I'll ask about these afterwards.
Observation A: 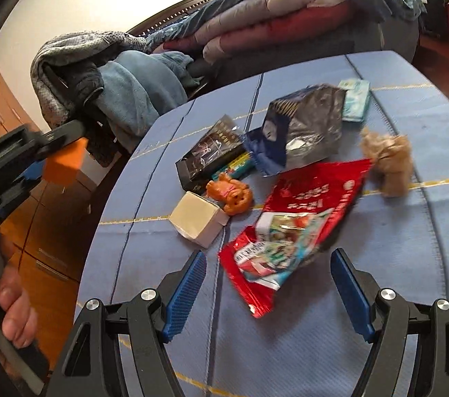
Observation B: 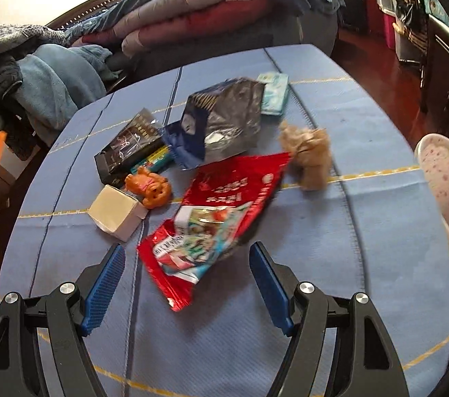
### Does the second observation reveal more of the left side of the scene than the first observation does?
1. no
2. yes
1

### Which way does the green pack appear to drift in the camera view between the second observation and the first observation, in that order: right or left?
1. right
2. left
1

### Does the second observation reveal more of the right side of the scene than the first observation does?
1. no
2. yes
2

